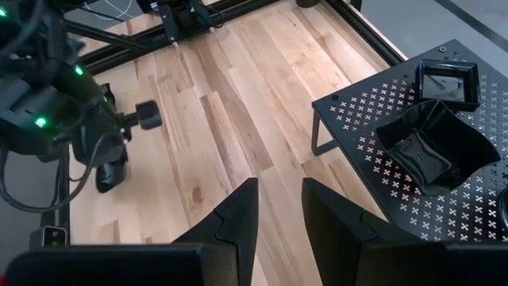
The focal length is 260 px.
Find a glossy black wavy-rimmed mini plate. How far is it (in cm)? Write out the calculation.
Location: (434, 145)
Opposite edges: (412, 107), (461, 183)
Span in the image = √((461 - 412)² + (183 - 107)²) = 90 px
Actual span ≈ 9.3 cm
Depth = focal length · actual span / span in the image = 260 · 9.3 / 90 = 26.9 cm
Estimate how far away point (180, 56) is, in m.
0.67
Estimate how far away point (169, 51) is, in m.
0.69
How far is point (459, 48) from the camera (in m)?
0.36
